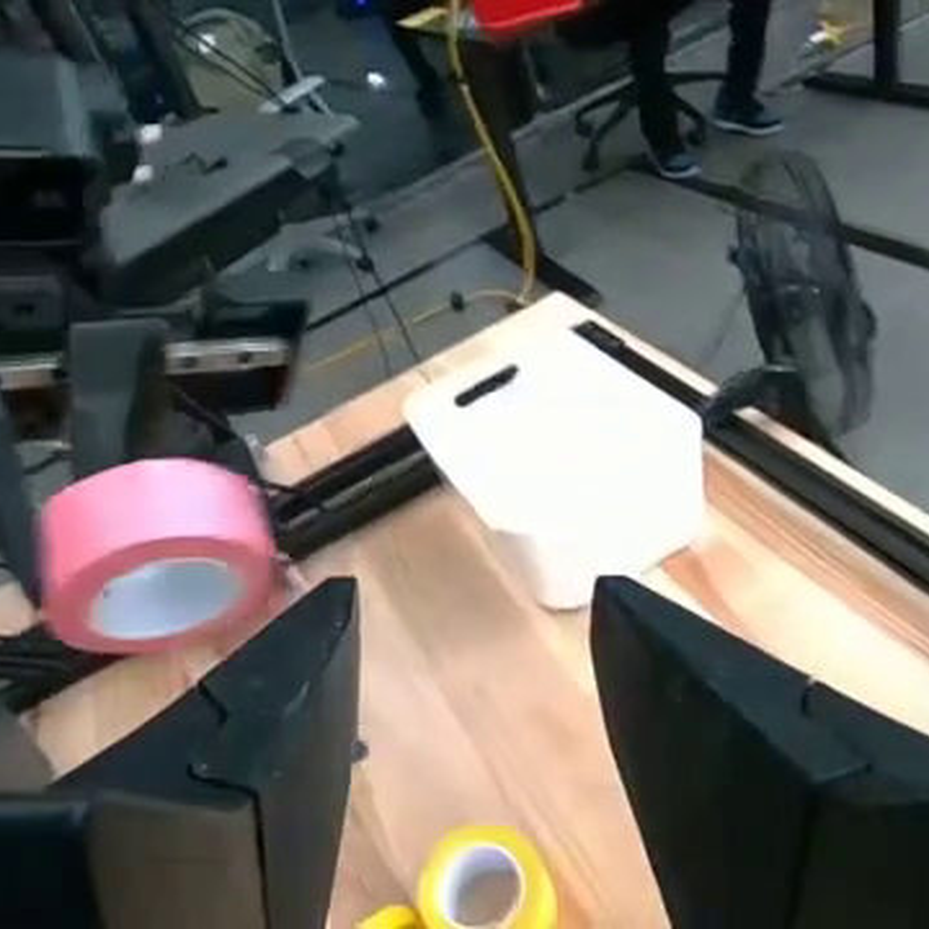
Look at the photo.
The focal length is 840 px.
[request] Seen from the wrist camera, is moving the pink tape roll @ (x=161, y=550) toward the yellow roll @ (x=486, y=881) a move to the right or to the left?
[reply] right
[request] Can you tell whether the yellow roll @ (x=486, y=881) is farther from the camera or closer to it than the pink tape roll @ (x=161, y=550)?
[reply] farther
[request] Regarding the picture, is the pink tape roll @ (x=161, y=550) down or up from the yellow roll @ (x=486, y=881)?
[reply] up
